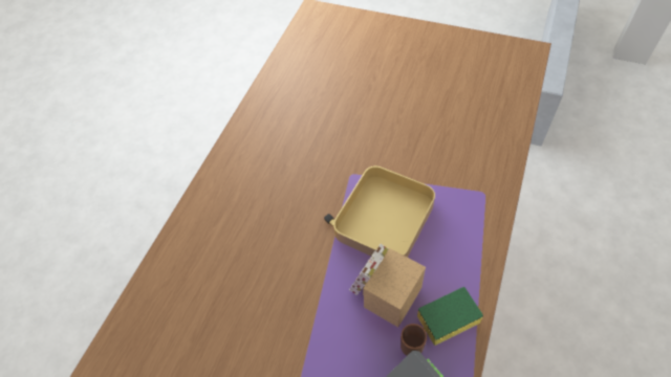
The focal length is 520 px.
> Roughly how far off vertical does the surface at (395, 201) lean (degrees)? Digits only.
90
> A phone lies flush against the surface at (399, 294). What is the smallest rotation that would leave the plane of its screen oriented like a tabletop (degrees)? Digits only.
1
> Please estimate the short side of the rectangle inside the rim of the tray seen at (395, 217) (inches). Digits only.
7
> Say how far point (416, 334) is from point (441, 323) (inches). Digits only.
2
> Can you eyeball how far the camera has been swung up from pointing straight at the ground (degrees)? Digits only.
34
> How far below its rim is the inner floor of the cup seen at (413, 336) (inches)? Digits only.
2
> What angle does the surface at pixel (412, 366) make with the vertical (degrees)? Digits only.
66
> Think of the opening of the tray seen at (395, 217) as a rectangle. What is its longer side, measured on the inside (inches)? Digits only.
8
